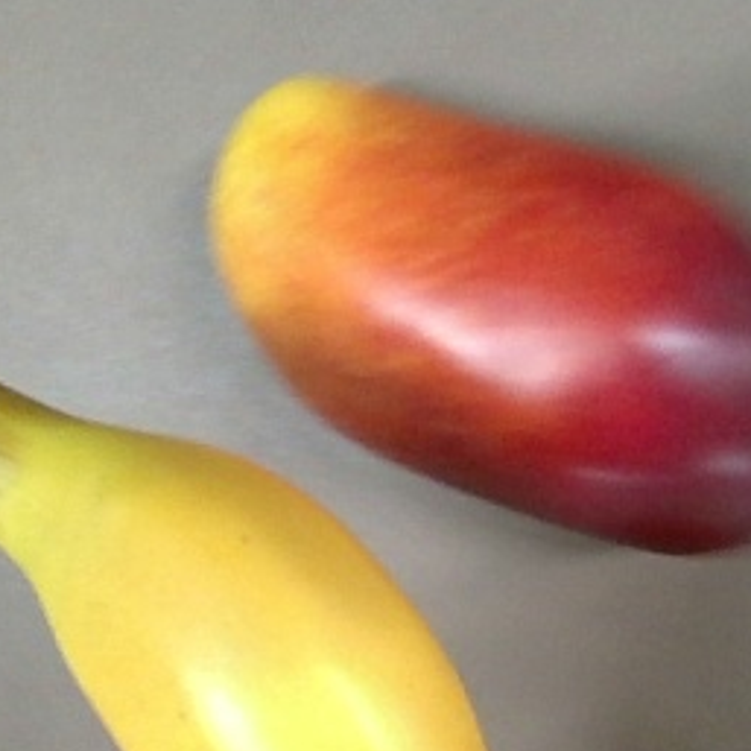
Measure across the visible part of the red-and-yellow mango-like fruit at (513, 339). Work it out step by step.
True span ≈ 6.1 cm
Edge pixels: (465, 486), (580, 143)
Span in pixels = sqrt((580 - 465)^2 + (486 - 143)^2) = 362 px
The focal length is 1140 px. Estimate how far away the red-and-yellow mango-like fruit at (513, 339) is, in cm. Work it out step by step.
Distance = focal length * true span / span in pixels = 1140 * 6.1 / 362 = 19.2 cm
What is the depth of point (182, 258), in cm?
24.1
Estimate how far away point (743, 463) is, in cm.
18.9
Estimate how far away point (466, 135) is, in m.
0.190
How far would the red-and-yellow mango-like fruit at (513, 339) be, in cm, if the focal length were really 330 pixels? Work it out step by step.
Distance = focal length * true span / span in pixels = 330 * 6.1 / 362 = 5.6 cm
